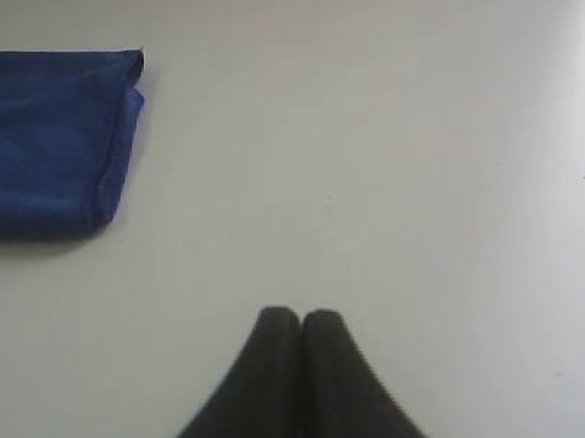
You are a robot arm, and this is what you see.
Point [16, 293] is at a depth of 33.4 centimetres.
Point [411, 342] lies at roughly 31.2 centimetres from the camera.
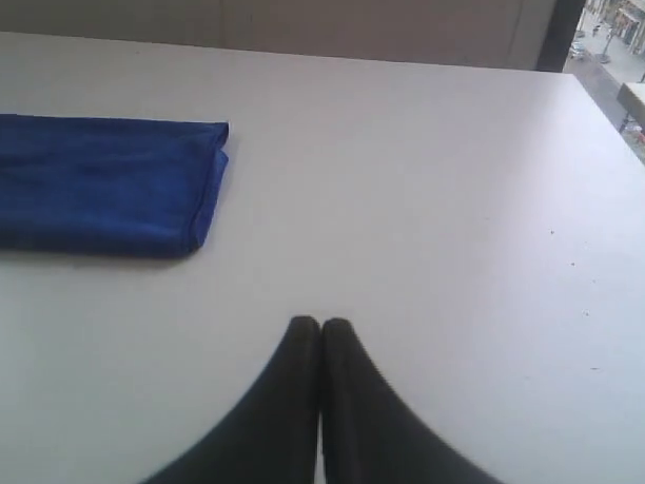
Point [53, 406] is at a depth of 27.1 centimetres.
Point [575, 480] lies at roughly 25.3 centimetres from the camera.
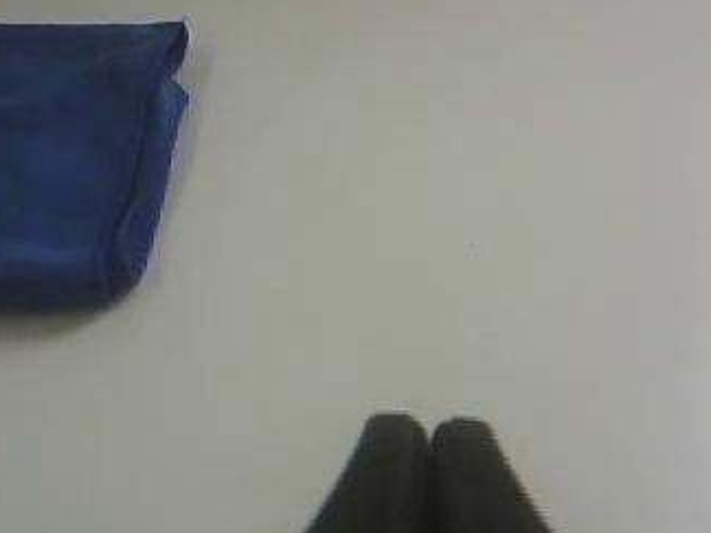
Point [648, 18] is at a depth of 52.5 centimetres.
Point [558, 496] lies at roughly 30.1 centimetres from the camera.
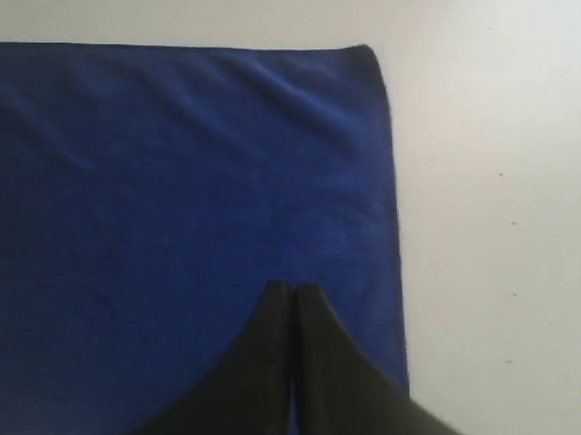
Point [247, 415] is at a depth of 6.5 centimetres.
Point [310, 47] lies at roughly 37.0 centimetres from the camera.
